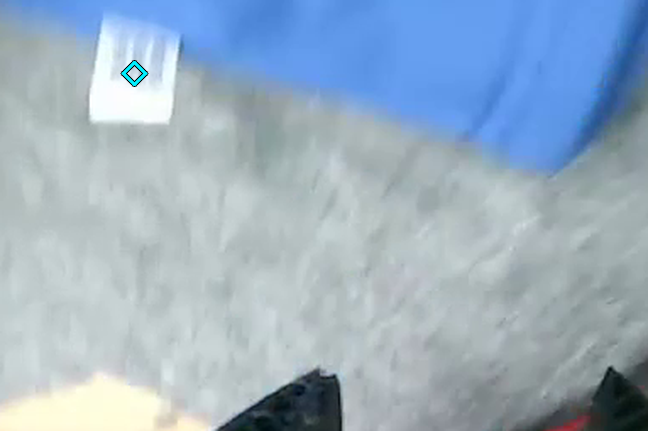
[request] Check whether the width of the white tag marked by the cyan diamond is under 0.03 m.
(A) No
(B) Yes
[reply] (B) Yes
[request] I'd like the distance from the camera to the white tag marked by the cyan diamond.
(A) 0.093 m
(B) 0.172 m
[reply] (B) 0.172 m
